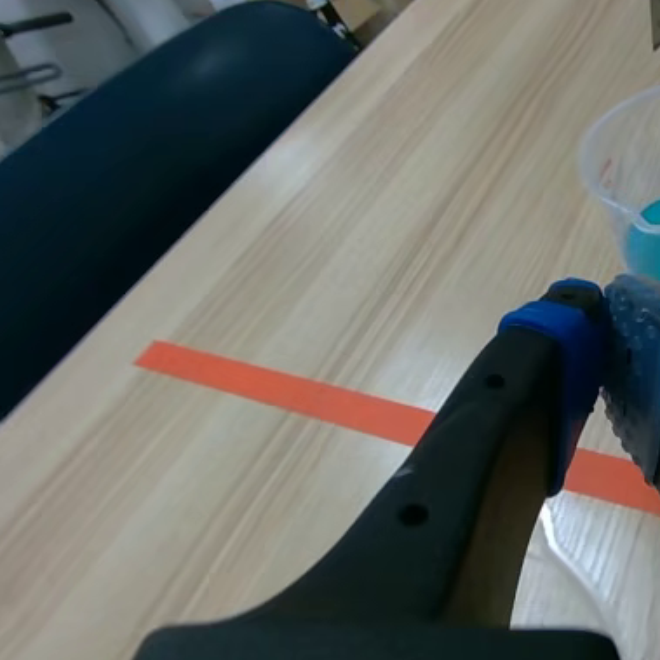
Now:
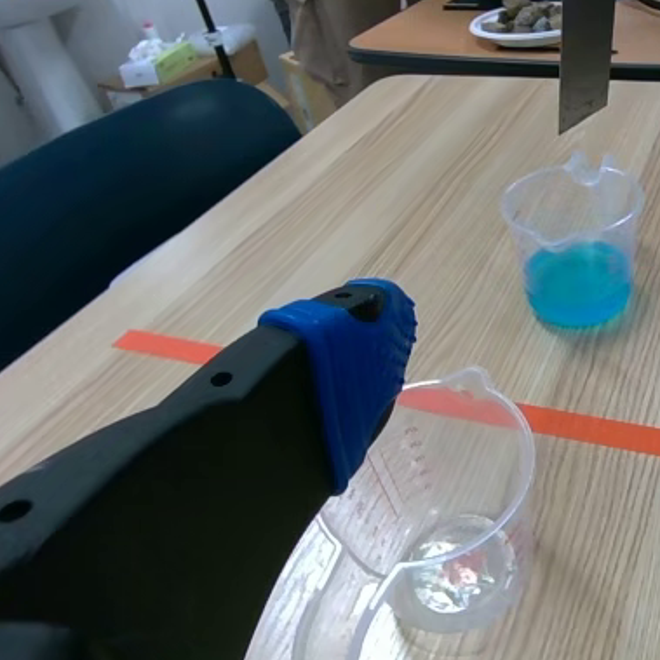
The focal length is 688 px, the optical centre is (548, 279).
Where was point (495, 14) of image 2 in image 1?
out of view
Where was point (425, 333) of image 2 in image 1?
hidden
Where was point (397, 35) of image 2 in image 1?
out of view
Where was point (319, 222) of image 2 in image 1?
[368, 175]
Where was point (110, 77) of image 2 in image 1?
[202, 4]
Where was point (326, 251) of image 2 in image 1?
[374, 217]
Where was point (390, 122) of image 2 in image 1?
[455, 28]
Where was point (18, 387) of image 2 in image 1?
[38, 421]
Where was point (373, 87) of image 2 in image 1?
out of view
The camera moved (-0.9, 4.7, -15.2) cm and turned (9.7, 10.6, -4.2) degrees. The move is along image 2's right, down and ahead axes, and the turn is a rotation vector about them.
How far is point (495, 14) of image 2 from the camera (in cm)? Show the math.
Same point in image 1: out of view, so can't triangulate
Depth ≈ 99.6 cm
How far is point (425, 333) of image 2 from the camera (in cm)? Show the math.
Same point in image 1: hidden, so can't triangulate
Depth ≈ 48.7 cm
